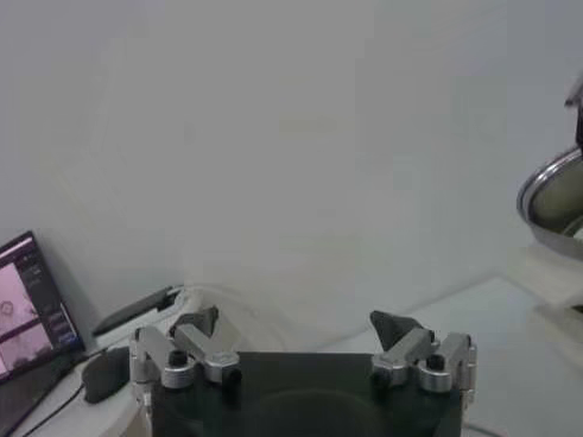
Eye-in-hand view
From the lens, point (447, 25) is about twenty-three inches away.
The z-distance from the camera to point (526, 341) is twenty inches.
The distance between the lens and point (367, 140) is twenty-five inches.
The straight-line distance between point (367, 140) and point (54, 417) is twenty-four inches.
